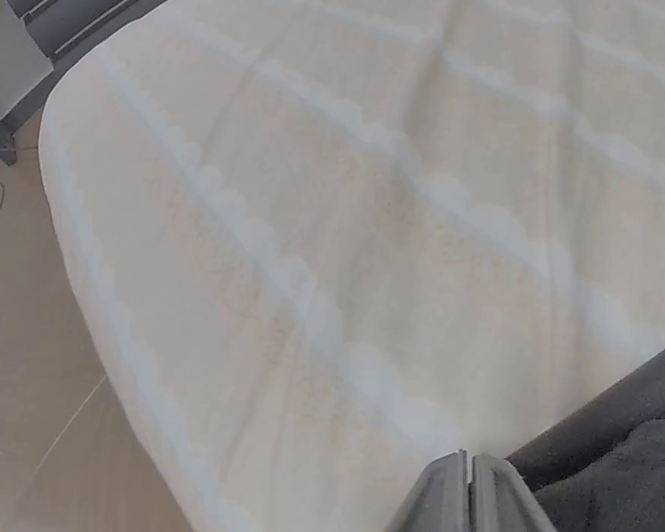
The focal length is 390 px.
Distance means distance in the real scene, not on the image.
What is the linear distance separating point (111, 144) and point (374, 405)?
0.822ft

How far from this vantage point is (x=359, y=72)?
21.9cm

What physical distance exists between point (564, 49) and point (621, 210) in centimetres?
11.8

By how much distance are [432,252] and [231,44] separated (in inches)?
9.60

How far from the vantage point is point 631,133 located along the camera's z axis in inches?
5.60

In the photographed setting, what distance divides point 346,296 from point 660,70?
0.693 feet

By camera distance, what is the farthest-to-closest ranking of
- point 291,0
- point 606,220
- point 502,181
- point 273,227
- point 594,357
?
point 291,0 > point 273,227 > point 502,181 > point 606,220 > point 594,357

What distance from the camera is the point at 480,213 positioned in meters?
0.149

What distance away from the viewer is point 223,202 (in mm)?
198

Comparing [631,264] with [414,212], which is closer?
[631,264]

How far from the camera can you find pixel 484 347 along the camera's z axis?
12.4 cm

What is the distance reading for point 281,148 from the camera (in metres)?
0.204

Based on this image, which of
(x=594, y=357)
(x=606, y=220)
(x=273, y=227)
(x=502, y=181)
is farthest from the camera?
(x=273, y=227)

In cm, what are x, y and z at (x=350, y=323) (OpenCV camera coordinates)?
(0.6, 2.1, 14.5)

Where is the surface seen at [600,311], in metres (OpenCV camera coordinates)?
(0.090, 0.016, 0.114)

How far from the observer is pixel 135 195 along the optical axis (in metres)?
0.226

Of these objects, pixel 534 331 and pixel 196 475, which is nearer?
pixel 534 331

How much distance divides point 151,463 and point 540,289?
0.169 m

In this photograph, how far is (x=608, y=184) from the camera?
0.135 meters

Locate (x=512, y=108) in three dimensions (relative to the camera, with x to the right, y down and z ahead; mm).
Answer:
(84, -78, 171)

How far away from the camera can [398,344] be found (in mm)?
135

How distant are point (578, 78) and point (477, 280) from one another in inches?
5.24
